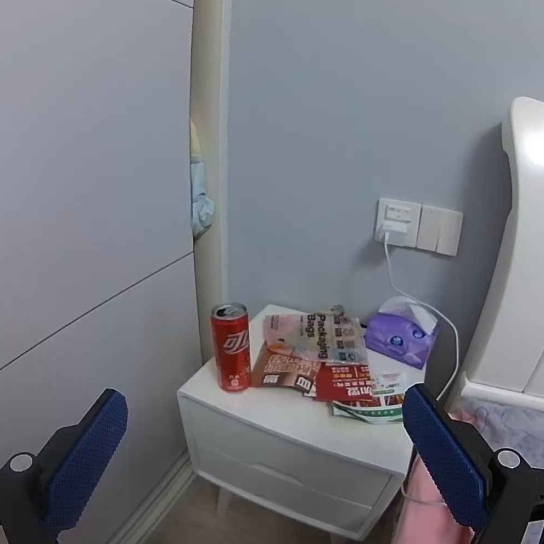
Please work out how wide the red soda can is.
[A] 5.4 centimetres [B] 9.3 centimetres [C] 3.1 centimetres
A
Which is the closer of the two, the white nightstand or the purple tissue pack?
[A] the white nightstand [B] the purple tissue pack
A
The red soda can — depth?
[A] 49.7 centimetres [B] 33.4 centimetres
A
